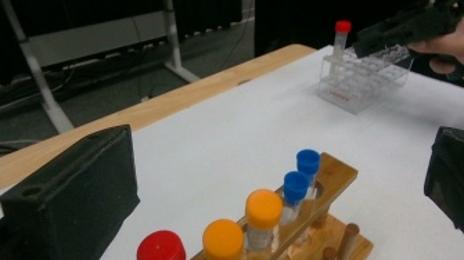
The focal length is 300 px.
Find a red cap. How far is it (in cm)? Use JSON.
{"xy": [161, 256], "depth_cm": 13.3}
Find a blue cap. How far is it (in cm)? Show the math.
Position in the image: (295, 186)
Edge pixels: (294, 204), (297, 172)
Size in pixels = sqrt((297 - 294)^2 + (204 - 172)^2) = 32 px
Actual size: about 2.0 cm
Distance = focal length * actual size / size in pixels = 300 * 2.0 / 32 = 18.8 cm
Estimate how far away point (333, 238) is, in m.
0.277
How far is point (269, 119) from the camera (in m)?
0.460
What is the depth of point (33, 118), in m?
1.529
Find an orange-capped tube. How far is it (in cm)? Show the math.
Position in the image: (263, 202)
Edge pixels: (248, 219), (279, 219)
Size in pixels = 279 - 248 = 31 px
Actual size: about 1.7 cm
Distance = focal length * actual size / size in pixels = 300 * 1.7 / 31 = 16.5 cm
